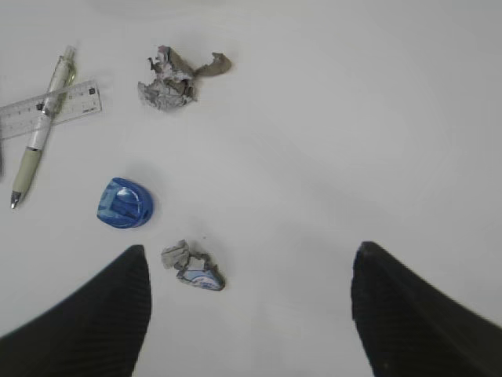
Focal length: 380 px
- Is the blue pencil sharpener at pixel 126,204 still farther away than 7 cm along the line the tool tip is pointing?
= yes
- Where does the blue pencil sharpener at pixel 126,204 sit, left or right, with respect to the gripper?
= left
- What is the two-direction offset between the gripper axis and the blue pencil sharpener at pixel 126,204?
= left 9.3 cm / down 7.5 cm
